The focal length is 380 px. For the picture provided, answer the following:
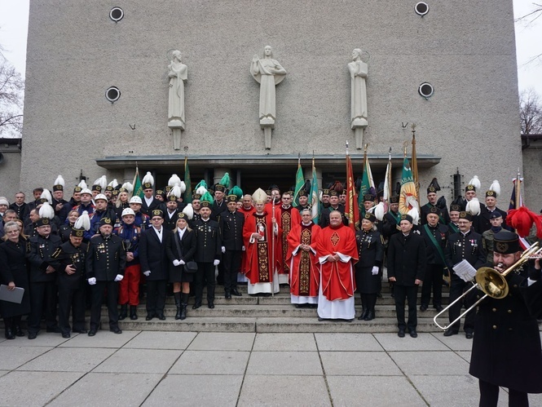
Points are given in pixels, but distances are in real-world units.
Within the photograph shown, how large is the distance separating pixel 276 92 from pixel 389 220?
6068 mm

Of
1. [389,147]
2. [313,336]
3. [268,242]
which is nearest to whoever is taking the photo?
[313,336]

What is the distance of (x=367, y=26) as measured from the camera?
38.7ft

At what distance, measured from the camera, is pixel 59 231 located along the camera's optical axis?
7.27 metres

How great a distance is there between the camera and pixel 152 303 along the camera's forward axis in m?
6.98

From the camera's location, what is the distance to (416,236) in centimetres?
650

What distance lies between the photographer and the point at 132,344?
19.4 feet

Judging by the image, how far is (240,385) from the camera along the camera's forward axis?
4412 millimetres

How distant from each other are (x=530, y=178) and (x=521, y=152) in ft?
3.63

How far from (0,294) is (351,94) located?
392 inches

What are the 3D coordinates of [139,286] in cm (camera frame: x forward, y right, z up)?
(752, -261, -165)

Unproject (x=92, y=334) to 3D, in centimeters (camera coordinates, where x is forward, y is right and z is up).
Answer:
(638, -300, -221)

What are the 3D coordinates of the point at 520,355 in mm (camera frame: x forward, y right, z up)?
(3081, 2040, -1240)

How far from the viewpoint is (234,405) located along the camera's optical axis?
12.9 feet

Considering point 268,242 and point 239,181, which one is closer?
point 268,242

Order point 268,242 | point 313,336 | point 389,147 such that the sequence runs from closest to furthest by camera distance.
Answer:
point 313,336, point 268,242, point 389,147

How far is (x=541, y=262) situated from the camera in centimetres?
281

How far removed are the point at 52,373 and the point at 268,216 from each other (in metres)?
4.72

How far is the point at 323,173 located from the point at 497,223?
6.00 metres

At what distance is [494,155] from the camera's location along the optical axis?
11448 millimetres

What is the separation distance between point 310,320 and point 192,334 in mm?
2060

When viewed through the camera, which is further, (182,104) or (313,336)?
(182,104)

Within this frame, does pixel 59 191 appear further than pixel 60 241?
Yes
